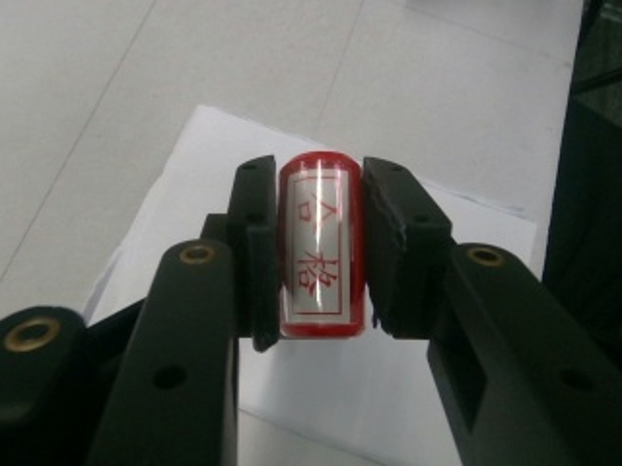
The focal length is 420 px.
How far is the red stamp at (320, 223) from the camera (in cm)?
10.5
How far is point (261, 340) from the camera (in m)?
0.093
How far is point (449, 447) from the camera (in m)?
0.151
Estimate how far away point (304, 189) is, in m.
0.106
